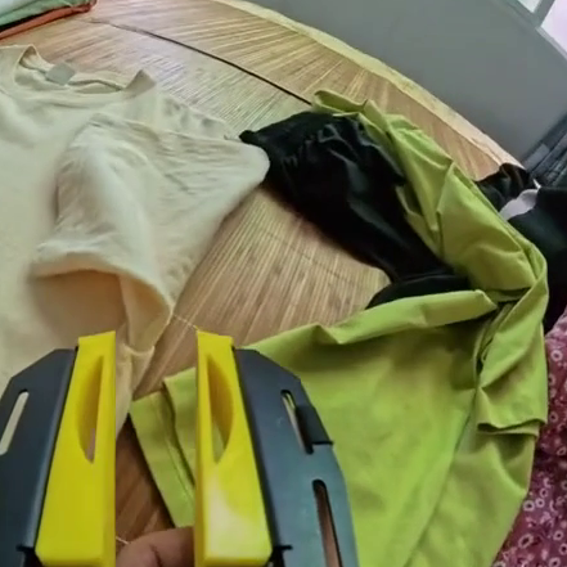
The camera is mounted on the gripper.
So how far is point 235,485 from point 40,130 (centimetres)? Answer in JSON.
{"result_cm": 36.7}
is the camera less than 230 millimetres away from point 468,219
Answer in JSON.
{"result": false}
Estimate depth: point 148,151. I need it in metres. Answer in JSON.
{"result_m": 0.317}
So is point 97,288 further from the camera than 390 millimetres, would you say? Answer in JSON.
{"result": false}
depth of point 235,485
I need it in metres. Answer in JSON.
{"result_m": 0.066}
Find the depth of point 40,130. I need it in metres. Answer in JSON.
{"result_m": 0.286}
